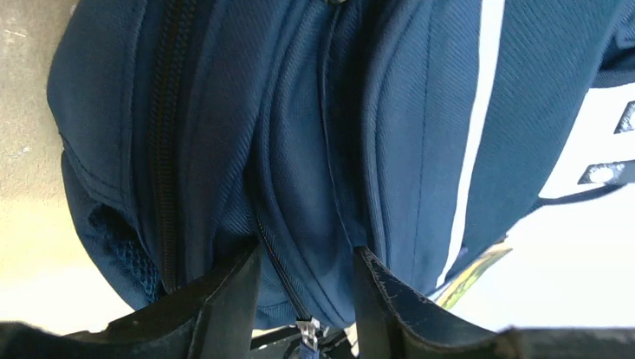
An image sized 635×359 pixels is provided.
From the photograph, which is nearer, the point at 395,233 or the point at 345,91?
the point at 345,91

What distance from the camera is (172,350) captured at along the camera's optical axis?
59 mm

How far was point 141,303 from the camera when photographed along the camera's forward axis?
0.135m

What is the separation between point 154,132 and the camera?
10.4 centimetres

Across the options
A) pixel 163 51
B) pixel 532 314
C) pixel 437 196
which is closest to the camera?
pixel 163 51

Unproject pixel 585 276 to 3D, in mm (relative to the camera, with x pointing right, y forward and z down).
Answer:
(399, 541, 144)

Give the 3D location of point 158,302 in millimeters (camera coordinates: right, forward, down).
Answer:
(-36, 86, 28)

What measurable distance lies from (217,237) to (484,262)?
0.445 meters

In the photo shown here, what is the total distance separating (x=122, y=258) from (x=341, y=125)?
0.288ft

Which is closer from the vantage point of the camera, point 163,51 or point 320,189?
point 163,51

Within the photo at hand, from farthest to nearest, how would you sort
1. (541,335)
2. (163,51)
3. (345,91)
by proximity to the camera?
1. (345,91)
2. (163,51)
3. (541,335)

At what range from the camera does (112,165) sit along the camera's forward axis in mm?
112

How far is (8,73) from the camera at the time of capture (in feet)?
0.398

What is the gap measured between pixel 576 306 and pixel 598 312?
2.8 centimetres

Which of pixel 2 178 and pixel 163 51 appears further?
pixel 2 178

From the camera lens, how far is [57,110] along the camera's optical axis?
119 millimetres

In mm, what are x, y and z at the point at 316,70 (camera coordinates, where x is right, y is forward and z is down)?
(0, 109, -32)

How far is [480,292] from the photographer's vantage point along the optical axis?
675 mm

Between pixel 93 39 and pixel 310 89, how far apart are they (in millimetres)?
59

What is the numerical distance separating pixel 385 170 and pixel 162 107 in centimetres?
7.3

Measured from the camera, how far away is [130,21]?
0.092m

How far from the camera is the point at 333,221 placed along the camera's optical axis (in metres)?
0.141
